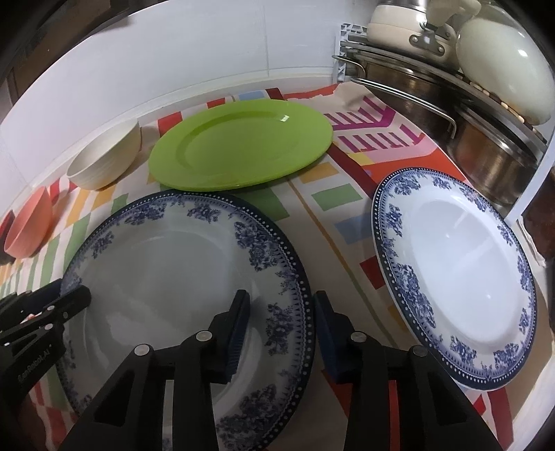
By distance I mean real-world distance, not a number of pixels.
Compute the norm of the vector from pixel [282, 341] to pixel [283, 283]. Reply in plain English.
Around 1.2 inches.
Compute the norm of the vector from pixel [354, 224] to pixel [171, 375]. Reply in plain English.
Around 5.6 inches.
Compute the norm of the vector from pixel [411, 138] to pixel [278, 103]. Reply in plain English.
Around 7.3 inches.
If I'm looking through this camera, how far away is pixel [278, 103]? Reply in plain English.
9.7 inches or so.
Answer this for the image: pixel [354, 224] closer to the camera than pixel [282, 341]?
no
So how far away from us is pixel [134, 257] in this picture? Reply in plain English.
Approximately 5.1 inches.
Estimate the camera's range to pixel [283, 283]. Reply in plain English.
The camera is 4.4 inches from pixel [283, 283].
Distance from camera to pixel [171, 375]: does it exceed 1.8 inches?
yes
